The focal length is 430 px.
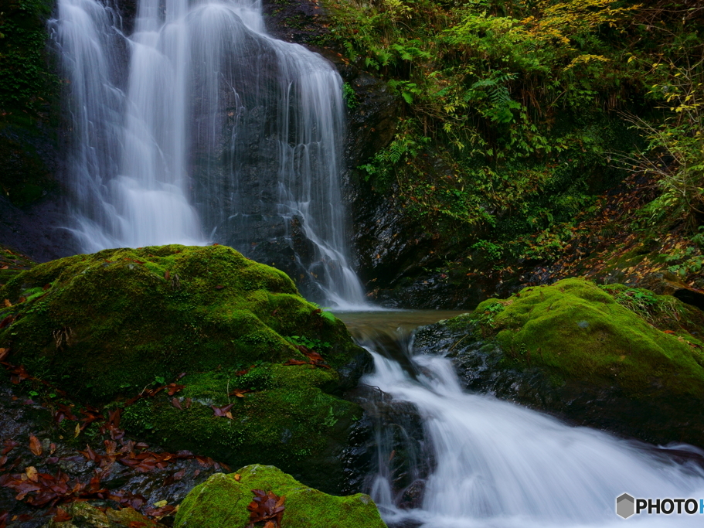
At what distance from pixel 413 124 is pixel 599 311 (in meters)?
7.42

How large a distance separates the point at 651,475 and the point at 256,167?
9.09 m

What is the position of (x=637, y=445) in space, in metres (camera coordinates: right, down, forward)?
(2.88, 1.83, 4.36)

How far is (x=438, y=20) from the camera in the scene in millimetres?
13197

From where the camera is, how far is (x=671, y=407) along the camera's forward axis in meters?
4.45

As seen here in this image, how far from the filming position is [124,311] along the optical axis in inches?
143

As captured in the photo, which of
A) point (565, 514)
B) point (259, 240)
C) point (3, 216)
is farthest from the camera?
point (259, 240)

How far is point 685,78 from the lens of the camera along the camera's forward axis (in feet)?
33.8

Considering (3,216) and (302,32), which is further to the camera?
(302,32)

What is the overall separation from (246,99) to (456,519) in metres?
9.93

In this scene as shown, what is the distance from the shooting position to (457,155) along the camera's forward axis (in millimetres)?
11352

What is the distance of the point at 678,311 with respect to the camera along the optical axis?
5901 millimetres

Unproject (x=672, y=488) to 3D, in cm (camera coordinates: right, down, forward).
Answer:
(295, 206, 397)

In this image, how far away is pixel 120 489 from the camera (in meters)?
2.83

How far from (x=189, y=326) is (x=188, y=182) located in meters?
6.81

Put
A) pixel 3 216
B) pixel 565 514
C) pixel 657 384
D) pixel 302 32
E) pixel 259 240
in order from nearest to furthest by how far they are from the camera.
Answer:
1. pixel 565 514
2. pixel 657 384
3. pixel 3 216
4. pixel 259 240
5. pixel 302 32

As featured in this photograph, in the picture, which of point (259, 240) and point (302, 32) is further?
point (302, 32)

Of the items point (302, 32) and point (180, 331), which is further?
point (302, 32)

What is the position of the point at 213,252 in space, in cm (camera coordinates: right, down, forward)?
(-140, -12, 440)

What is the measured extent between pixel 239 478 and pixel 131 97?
10.1 metres

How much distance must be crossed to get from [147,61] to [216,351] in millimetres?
9519

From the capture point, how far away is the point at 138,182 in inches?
368

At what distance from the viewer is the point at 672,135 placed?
922cm
